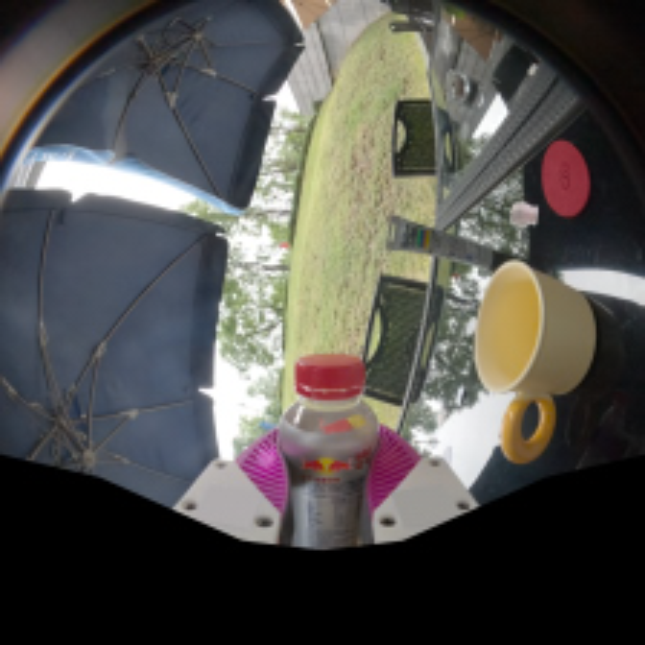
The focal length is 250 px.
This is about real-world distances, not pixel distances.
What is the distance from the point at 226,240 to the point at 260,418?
5.258 meters

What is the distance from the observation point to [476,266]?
30.7 cm

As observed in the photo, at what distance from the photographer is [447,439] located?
0.342 meters

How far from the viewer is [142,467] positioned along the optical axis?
133.4 cm

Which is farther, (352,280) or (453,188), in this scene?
(352,280)

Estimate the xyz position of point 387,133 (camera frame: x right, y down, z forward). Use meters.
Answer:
(0.925, -2.705, 2.773)

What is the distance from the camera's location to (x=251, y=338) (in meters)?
5.623

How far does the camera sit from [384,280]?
36.22 inches

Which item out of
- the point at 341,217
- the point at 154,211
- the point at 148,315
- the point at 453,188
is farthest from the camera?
the point at 341,217

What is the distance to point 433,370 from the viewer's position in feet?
1.662

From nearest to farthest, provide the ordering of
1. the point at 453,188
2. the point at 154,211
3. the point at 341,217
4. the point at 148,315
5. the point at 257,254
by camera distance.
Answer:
the point at 453,188 → the point at 154,211 → the point at 148,315 → the point at 341,217 → the point at 257,254

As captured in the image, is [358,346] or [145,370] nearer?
[145,370]

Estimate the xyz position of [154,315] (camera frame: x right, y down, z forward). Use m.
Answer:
(-1.131, -0.045, 1.411)

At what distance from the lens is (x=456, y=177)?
0.453 metres

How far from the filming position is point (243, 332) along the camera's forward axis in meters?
5.613

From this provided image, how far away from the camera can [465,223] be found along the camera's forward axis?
42.0 cm

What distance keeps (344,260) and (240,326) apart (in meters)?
3.034

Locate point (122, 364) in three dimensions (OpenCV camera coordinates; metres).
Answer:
(-1.316, 0.278, 1.233)

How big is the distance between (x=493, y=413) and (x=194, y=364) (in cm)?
200.5

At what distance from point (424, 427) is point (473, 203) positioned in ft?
1.515

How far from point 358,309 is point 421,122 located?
2833 mm

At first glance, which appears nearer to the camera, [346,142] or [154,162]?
[154,162]

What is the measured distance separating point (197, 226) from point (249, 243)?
432.1cm
